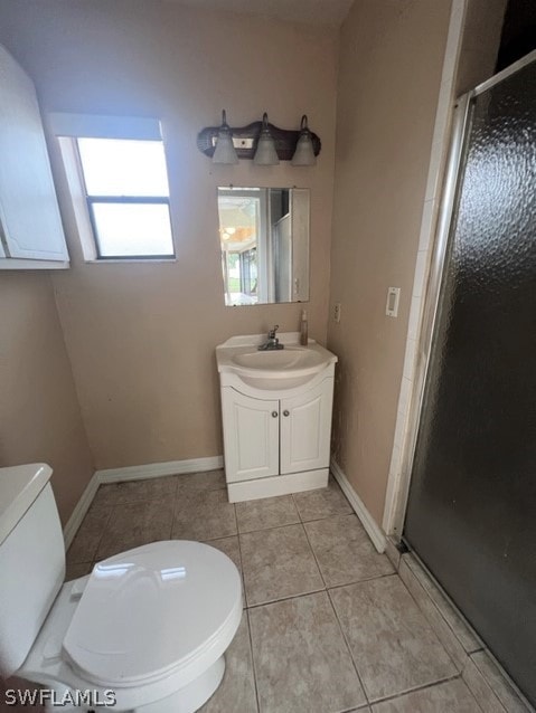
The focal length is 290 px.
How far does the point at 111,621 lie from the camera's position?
0.78 m

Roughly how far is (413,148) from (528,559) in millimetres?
1333

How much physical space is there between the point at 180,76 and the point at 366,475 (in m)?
2.16

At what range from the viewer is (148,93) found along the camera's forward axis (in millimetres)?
1381

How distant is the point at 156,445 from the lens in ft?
6.20

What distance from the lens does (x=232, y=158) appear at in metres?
1.41

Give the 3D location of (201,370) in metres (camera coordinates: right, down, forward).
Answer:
(-0.41, 0.09, 1.81)

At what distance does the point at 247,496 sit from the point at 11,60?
222 cm

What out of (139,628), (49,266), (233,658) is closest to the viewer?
(139,628)

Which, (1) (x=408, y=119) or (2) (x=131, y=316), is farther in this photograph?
(2) (x=131, y=316)

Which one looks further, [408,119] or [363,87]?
[363,87]

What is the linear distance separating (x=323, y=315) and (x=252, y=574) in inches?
56.2

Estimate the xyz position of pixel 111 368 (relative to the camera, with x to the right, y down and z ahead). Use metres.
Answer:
(-0.91, 0.07, 1.70)

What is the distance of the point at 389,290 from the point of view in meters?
1.23

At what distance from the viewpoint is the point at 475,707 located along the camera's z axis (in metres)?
0.91

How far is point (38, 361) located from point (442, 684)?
200cm

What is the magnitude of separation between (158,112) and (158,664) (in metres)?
2.05

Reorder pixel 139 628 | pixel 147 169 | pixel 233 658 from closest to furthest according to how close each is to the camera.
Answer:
pixel 139 628, pixel 233 658, pixel 147 169

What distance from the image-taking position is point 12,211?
3.45ft

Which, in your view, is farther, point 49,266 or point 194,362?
point 194,362

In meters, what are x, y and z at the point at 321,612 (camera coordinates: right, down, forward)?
(0.21, 1.02, 1.17)

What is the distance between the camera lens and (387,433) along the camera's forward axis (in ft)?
4.37

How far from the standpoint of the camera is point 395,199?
117cm
